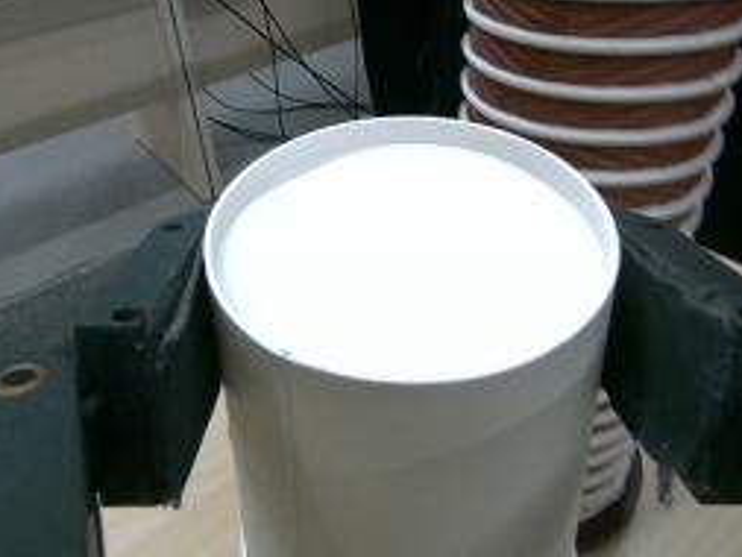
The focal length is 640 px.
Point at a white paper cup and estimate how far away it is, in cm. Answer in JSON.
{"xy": [412, 238], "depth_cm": 9.1}
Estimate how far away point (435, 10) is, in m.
1.28
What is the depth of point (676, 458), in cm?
7.8
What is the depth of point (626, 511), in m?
0.30
